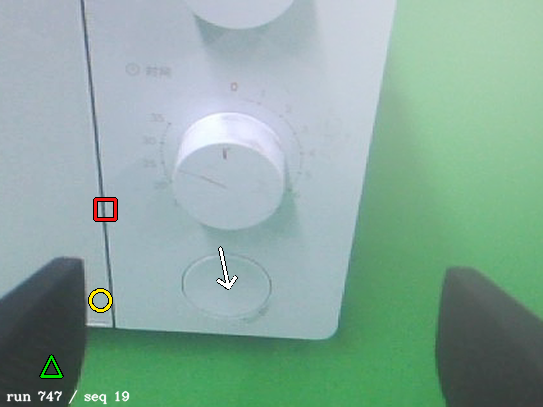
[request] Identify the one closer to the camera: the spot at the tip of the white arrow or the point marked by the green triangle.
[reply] Comparing the spot at the tip of the white arrow with the point marked by the green triangle, the nearer to the camera is the point marked by the green triangle.
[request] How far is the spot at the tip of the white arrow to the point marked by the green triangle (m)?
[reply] The Euclidean distance from the spot at the tip of the white arrow to the point marked by the green triangle measures 0.155 meters.
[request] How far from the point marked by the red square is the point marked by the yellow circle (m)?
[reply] The real-world distance between the point marked by the yellow circle and the point marked by the red square is approximately 0.048 meters.
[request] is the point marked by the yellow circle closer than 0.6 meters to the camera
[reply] Yes.
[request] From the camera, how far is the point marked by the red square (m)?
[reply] Relative to the camera, the point marked by the red square sits at a depth of 0.232 meters.
